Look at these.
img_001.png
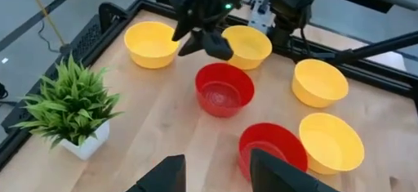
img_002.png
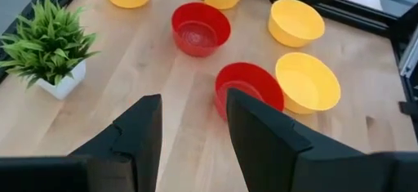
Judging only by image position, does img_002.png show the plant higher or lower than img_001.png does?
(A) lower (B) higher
B
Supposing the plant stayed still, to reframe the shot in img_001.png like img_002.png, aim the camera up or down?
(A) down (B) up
A
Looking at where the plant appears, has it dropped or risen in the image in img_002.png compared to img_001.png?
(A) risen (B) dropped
A
